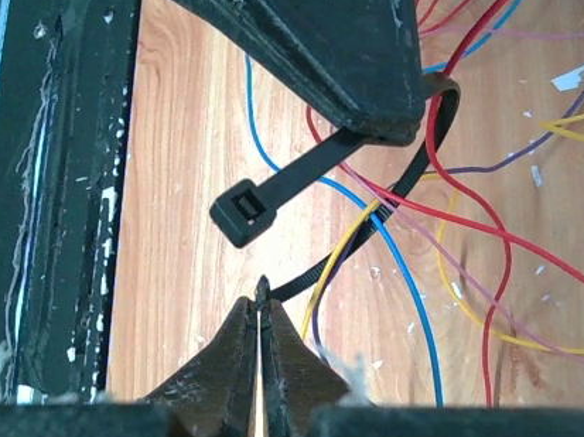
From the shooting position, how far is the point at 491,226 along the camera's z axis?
0.747 feet

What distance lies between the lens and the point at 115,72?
0.34 metres

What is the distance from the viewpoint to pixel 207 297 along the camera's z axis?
27.4cm

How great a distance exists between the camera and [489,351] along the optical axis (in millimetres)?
217

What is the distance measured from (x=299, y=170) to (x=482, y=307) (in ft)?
0.50

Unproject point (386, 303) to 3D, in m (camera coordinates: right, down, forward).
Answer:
(0.040, 0.037, 0.238)

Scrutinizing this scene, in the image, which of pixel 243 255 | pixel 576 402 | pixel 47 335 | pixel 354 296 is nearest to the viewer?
pixel 576 402

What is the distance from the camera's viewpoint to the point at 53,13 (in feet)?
1.23

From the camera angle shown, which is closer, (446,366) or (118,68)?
(446,366)

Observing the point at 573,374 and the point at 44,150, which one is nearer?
the point at 573,374

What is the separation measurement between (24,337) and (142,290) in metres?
0.09

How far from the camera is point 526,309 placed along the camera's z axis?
216 millimetres

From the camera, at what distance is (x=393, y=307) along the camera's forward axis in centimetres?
23.6

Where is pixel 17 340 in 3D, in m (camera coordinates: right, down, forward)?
(-0.166, 0.074, 0.322)

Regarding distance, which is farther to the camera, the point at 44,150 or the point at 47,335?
the point at 44,150

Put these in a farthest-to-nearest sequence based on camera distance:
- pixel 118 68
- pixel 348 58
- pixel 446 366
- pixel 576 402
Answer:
pixel 118 68 > pixel 446 366 > pixel 576 402 > pixel 348 58

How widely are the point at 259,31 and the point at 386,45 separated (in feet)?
0.07

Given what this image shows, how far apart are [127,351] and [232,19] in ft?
0.75

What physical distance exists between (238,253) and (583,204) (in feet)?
0.50

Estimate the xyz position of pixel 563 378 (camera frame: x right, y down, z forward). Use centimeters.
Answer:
(10.0, 5.9, 20.6)

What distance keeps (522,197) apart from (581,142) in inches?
1.20

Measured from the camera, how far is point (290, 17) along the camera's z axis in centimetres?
9.0

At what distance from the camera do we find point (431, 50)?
0.841 ft
